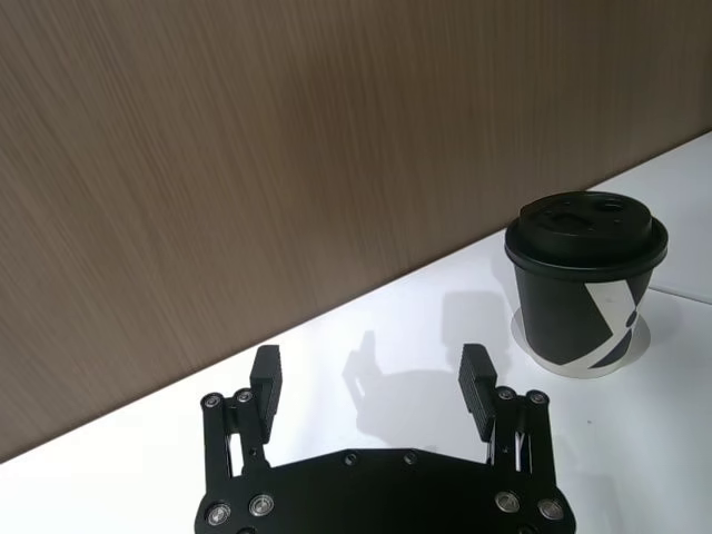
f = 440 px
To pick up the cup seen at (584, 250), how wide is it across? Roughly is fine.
about 0.08 m

